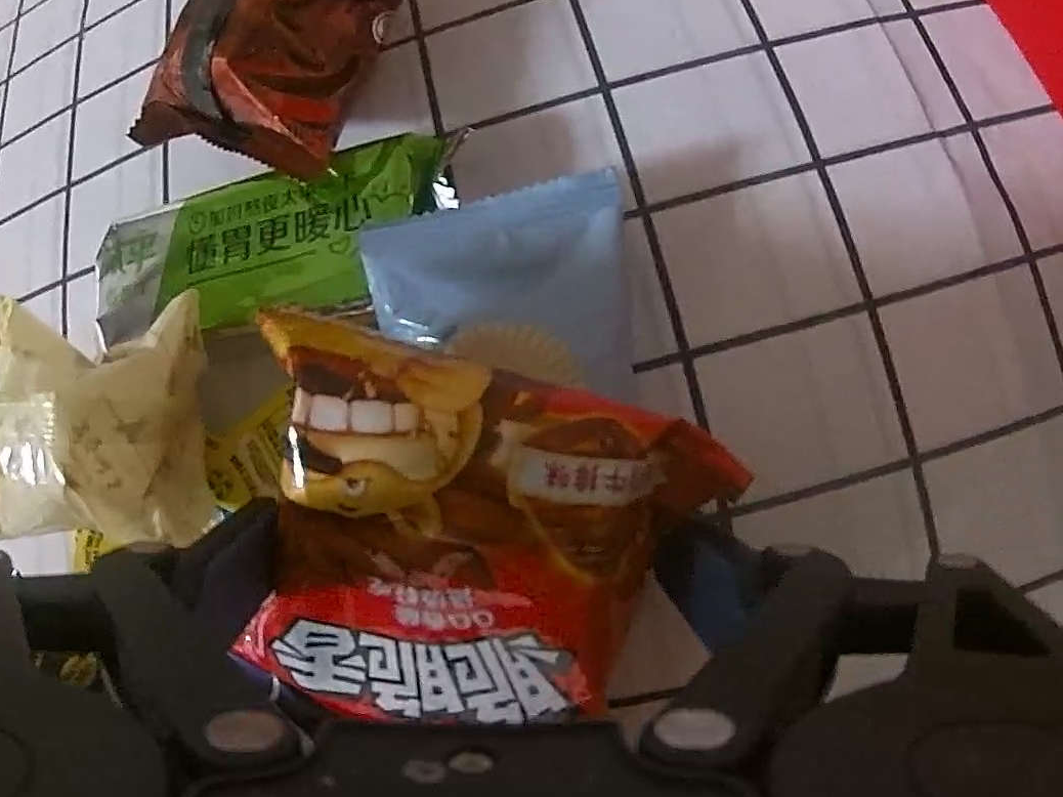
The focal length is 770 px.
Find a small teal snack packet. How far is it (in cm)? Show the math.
Location: (515, 281)
Opposite edges: (374, 306), (628, 284)
Span in the image = √((628 - 374)² + (306 - 284)²) = 255 px
Physical span ≈ 5.7 cm
Depth = focal length · physical span / span in the image = 770 · 5.7 / 255 = 17.2 cm
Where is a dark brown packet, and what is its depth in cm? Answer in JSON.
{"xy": [275, 36], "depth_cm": 18.2}
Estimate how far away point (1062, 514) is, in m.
0.139
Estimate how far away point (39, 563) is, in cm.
21.8
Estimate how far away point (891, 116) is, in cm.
17.3
